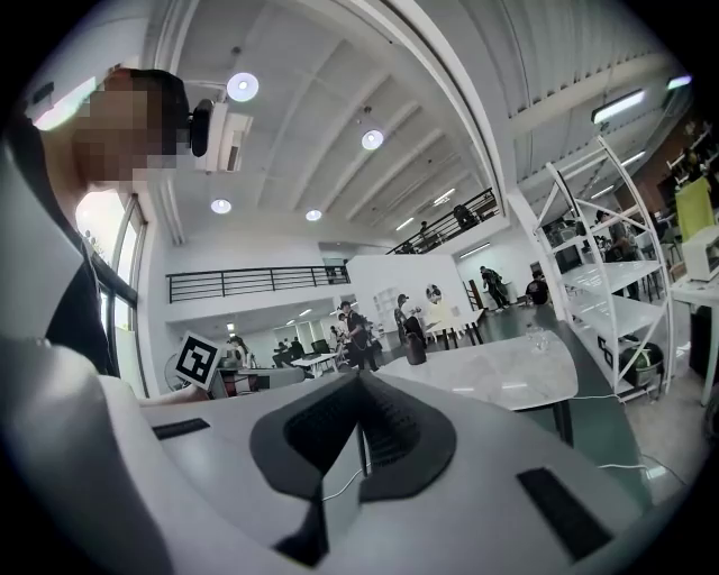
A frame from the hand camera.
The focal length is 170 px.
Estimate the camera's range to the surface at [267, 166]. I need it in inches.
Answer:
151.3
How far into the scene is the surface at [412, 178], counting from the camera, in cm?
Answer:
615.4
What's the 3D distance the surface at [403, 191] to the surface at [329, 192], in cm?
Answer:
327.0
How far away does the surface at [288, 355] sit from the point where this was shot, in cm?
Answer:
406.5
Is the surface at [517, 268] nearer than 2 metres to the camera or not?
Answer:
no
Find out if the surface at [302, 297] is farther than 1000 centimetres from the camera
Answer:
no
